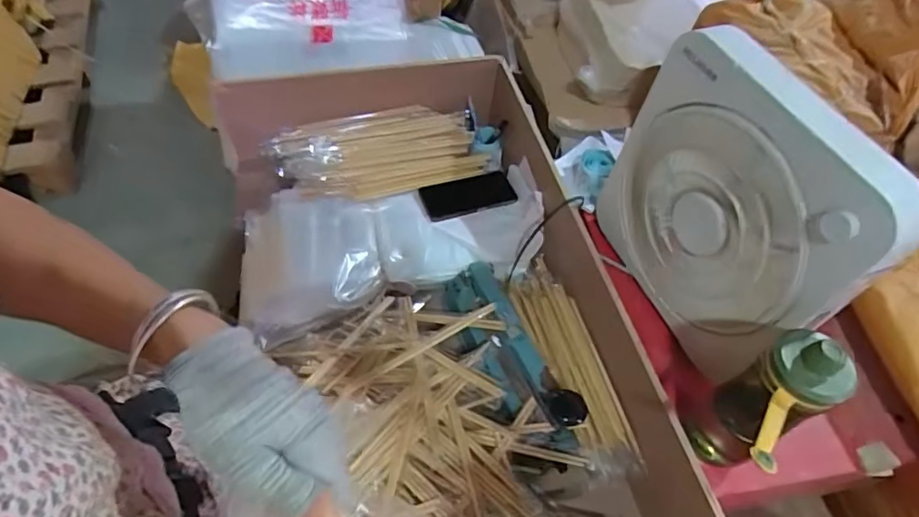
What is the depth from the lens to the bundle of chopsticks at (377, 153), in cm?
102.0
